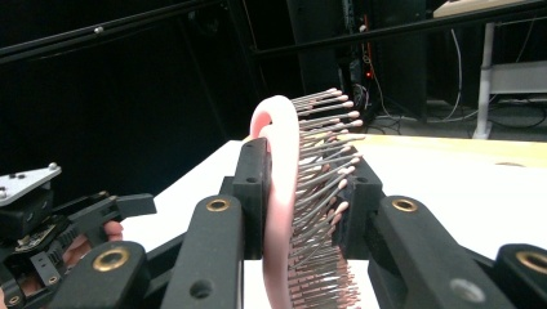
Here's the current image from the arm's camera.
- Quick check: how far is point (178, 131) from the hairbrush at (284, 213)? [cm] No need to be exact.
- 138 centimeters.
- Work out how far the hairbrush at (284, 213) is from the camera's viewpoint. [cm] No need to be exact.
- 8 centimeters.
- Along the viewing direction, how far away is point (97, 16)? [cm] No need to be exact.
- 104 centimeters.
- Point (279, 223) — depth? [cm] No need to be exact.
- 8 centimeters.
